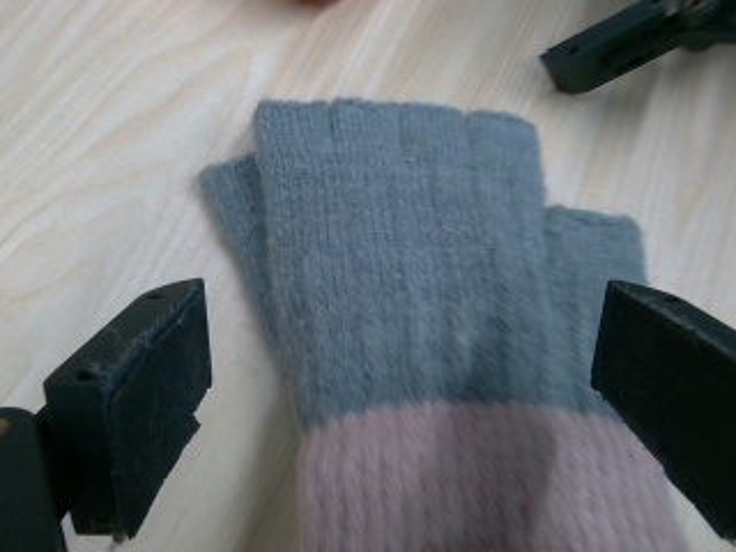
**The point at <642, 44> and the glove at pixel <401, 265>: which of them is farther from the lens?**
the point at <642, 44>

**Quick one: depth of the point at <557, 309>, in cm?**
That's 14.5 cm.

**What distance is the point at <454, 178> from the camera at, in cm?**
Roughly 15.3 cm from the viewpoint.

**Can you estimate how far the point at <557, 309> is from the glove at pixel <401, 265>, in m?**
It comes to 0.048 m.

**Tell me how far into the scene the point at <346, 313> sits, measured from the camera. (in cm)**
Roughly 13.0 cm.

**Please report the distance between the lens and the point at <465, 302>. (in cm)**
Its depth is about 13.6 cm.

